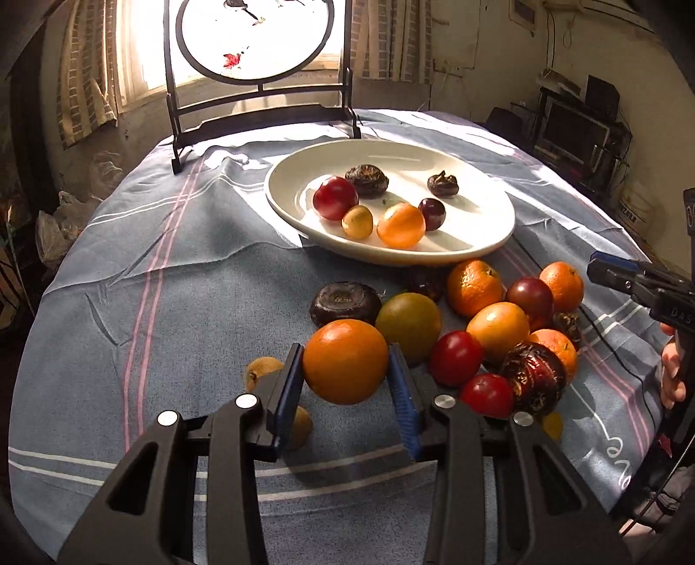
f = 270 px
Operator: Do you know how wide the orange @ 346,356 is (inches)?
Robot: 1.4 in
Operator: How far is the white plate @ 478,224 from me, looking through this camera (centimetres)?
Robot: 24.2 cm
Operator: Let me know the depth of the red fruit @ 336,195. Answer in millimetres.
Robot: 217 mm
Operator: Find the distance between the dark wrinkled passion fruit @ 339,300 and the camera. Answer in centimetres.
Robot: 15.9 cm
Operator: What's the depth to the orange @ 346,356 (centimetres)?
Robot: 10.2 cm
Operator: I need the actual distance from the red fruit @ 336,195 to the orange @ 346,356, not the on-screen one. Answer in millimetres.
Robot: 155 mm
